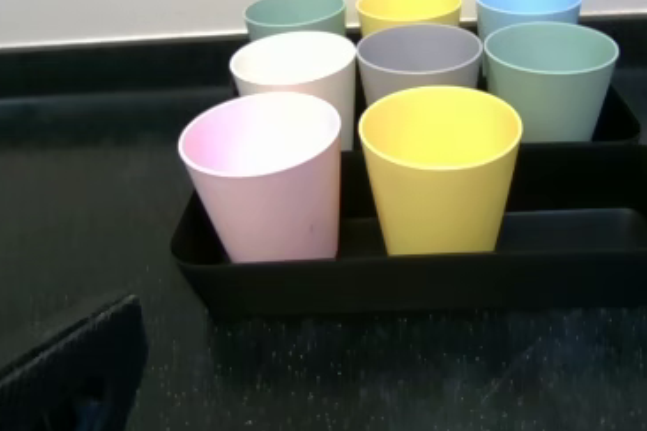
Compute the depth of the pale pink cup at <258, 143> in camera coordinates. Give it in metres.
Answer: ~0.303 metres
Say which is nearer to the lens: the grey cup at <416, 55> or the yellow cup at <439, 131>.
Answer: The yellow cup
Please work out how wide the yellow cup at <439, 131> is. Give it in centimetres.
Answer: ~6.4 centimetres
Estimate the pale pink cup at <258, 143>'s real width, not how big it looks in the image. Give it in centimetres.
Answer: ~6.7 centimetres
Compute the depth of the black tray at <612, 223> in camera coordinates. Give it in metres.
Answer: ~0.330 metres
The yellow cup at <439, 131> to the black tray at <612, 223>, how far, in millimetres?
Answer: ~118 millimetres
